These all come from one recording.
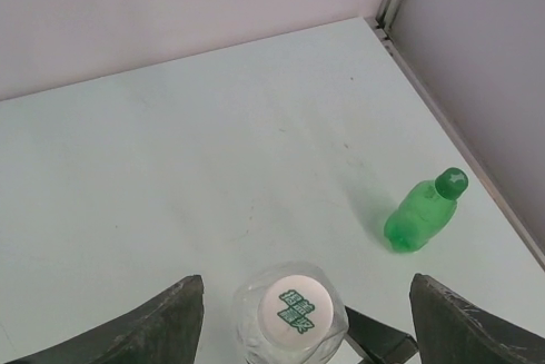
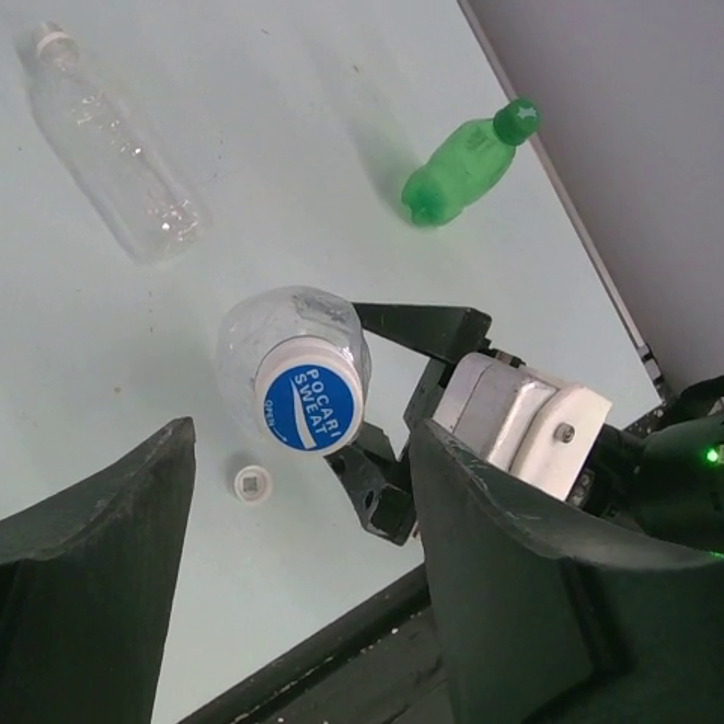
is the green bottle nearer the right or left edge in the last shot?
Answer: right
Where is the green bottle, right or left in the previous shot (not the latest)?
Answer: right
